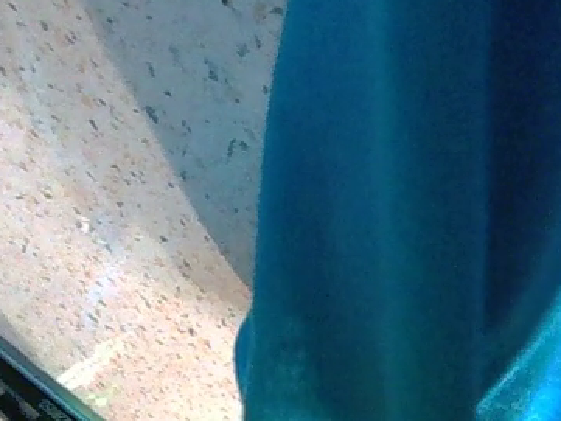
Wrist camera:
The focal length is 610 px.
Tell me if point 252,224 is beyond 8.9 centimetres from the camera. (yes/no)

yes

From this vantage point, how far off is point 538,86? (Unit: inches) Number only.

3.1

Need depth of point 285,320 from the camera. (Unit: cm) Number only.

9.7

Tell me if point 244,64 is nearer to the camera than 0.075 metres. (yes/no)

no

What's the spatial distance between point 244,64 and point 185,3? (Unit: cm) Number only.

1.7

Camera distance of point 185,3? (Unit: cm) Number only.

11.7

